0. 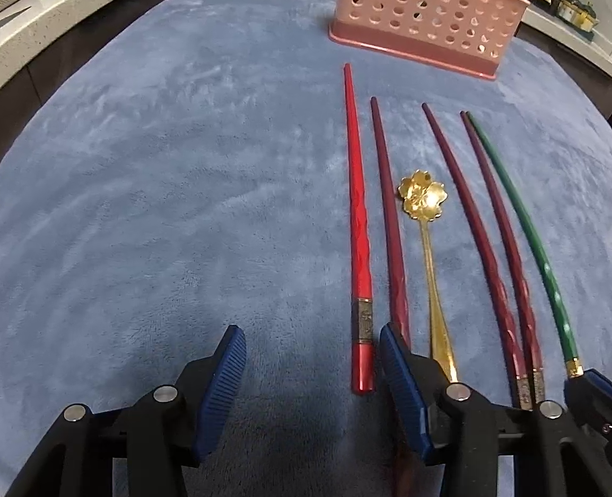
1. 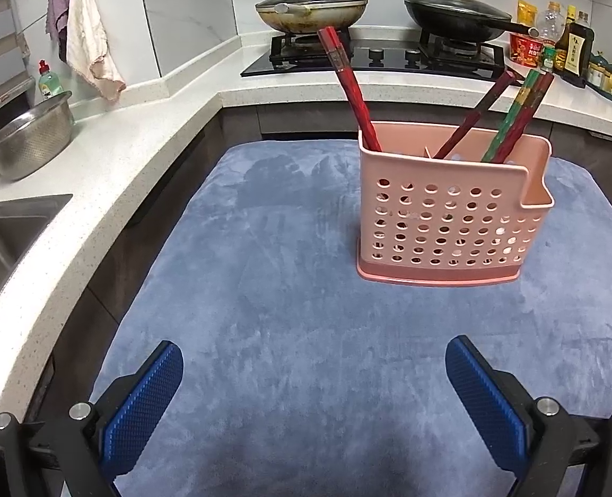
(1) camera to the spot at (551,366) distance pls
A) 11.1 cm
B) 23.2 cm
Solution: B
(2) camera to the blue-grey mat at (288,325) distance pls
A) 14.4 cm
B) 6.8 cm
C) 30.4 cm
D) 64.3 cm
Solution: C
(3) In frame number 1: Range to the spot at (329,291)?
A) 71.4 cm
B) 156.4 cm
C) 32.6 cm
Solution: C
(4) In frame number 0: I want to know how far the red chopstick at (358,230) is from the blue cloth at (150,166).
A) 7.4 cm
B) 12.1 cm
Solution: B
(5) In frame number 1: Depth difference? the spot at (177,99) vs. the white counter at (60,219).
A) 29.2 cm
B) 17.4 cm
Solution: A
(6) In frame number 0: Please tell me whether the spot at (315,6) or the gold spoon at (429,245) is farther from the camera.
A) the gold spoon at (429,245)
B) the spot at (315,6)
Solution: B
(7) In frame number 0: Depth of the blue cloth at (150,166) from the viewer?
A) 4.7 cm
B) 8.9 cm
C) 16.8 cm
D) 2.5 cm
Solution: C
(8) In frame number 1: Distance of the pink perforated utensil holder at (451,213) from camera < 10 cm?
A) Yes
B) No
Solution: B
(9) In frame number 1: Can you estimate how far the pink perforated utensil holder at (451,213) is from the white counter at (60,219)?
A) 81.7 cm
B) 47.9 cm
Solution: B
